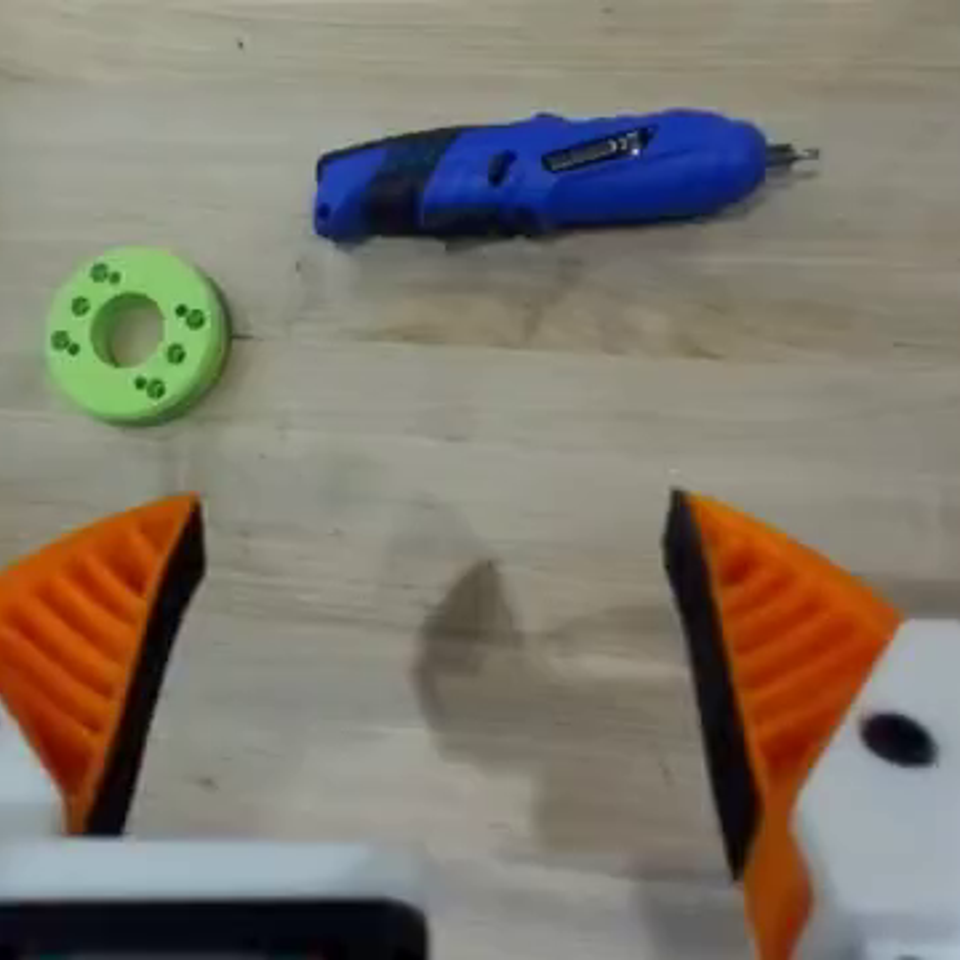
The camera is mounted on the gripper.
**Question:** Wider than 8.3 centimeters? I mean the smooth blue screwdriver near (x=542, y=177).
**Answer:** No

**Question:** What's the end-to-end length of the smooth blue screwdriver near (x=542, y=177) in cm?
**Answer:** 23.1

